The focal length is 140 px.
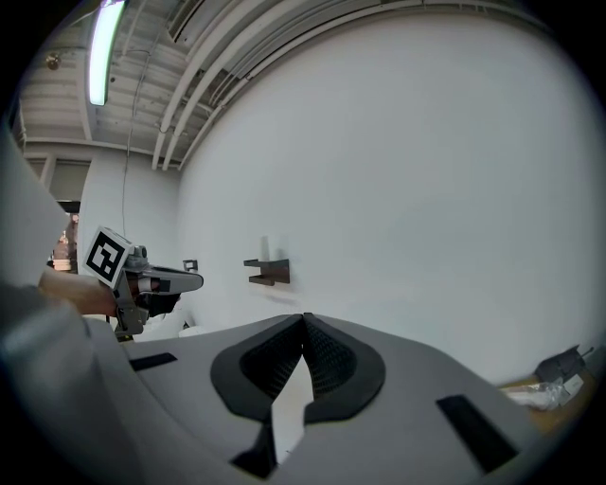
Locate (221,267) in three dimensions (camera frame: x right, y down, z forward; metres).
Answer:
(-0.549, 0.154, 0.865)

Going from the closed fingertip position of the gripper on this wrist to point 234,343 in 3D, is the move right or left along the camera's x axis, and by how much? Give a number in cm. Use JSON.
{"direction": "left", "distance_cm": 3.0}

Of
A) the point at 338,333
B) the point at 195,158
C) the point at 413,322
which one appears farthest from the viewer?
the point at 195,158

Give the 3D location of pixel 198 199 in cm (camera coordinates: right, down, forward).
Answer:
(-100.7, -43.0, 115.0)

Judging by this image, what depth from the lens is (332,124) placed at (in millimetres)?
428

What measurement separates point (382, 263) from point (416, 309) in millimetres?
161

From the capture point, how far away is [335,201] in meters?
0.436

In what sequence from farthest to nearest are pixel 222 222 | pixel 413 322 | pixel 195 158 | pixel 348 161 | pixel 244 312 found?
pixel 195 158
pixel 222 222
pixel 244 312
pixel 348 161
pixel 413 322

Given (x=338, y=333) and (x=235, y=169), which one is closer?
(x=338, y=333)

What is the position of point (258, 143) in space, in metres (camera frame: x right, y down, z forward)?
(-0.239, -0.538, 0.650)

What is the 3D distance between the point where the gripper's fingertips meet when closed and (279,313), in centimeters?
54.0

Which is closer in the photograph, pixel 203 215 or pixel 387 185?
pixel 387 185

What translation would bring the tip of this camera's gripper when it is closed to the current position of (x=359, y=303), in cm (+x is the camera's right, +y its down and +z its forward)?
(17.5, 12.6, 29.1)

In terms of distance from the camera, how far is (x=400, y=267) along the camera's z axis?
337mm

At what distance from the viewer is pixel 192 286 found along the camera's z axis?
20.2 centimetres

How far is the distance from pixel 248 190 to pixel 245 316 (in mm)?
688

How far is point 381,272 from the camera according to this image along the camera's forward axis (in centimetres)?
36.5

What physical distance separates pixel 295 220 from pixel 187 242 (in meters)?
1.559

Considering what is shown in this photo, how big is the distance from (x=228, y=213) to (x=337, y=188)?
2.204 feet

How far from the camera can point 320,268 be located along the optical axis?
0.470 meters

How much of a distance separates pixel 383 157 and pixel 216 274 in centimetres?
112.5

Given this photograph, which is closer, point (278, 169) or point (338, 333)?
point (338, 333)

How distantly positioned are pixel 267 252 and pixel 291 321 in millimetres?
445

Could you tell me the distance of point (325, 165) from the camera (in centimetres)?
45.1

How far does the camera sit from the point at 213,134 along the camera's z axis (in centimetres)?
106.5

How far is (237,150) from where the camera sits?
77.3cm

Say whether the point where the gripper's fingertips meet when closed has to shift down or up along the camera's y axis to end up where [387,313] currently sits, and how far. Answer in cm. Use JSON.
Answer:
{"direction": "down", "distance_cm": 14.3}
